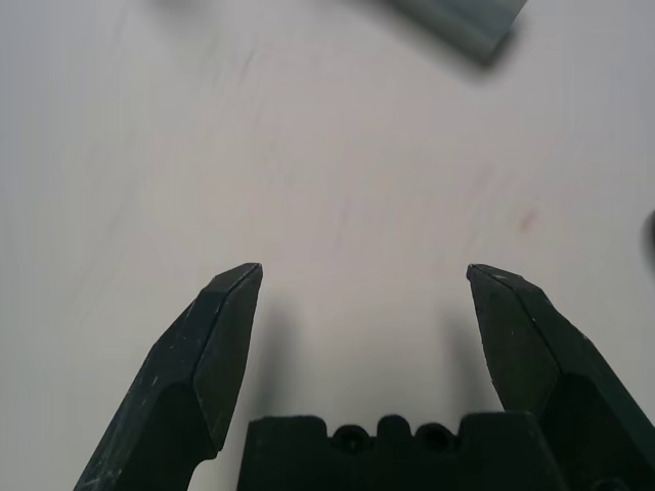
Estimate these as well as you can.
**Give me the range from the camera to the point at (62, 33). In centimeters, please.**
17.2 cm

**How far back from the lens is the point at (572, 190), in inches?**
7.7 in

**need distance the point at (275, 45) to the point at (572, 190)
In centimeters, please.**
16.1 cm

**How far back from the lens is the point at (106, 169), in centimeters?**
15.6 cm

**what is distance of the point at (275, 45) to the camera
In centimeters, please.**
19.2 cm

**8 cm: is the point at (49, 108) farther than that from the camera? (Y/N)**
Y

